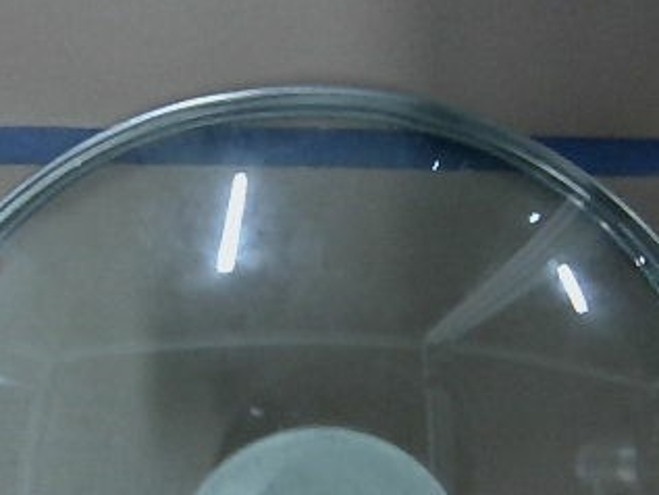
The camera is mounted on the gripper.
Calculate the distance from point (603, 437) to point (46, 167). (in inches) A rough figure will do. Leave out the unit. 6
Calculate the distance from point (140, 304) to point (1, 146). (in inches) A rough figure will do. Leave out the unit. 2
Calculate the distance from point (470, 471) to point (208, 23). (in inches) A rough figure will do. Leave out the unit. 5
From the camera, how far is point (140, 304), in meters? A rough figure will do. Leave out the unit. 0.25
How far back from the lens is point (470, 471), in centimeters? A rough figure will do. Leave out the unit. 25
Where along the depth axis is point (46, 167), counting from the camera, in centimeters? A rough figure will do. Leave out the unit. 24
